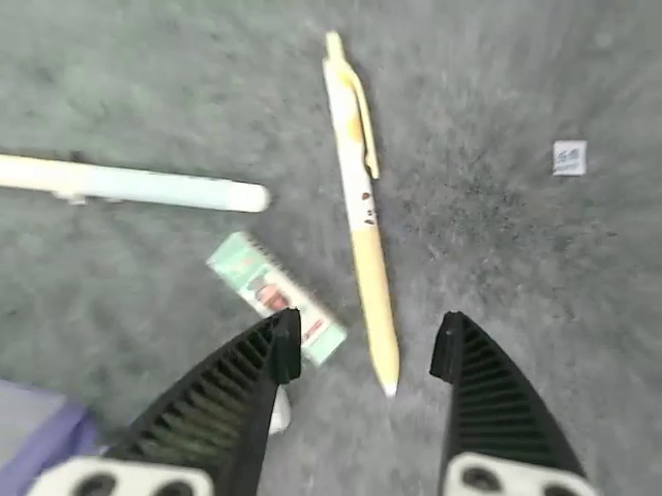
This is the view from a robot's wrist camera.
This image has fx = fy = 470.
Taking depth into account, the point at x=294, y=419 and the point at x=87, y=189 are 127 mm apart.
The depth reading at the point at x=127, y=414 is 199 mm.
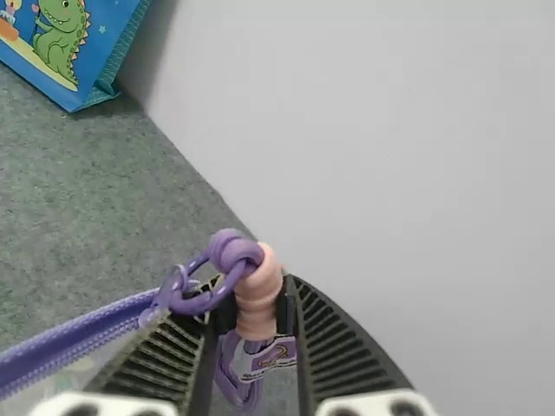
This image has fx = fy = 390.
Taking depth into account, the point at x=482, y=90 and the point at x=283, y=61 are 215 mm apart.
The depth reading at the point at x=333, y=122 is 443 mm.
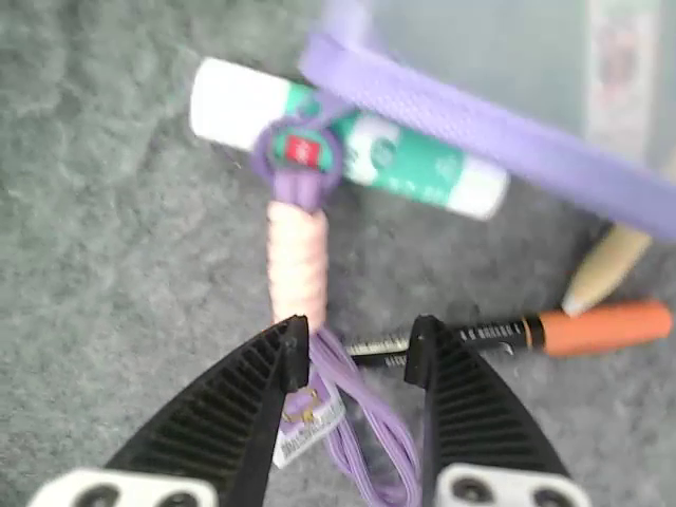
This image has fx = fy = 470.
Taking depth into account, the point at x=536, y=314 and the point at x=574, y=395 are 41 mm apart.
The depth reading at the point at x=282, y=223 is 130 mm.
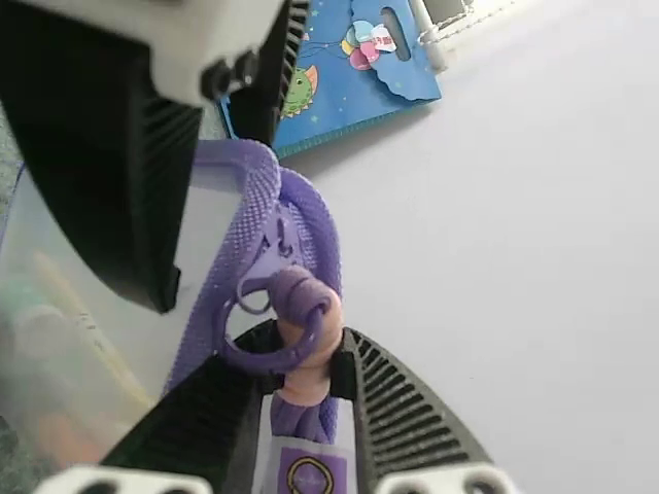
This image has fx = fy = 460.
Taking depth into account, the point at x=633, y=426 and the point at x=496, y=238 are 224 mm apart.
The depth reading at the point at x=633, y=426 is 434 mm.
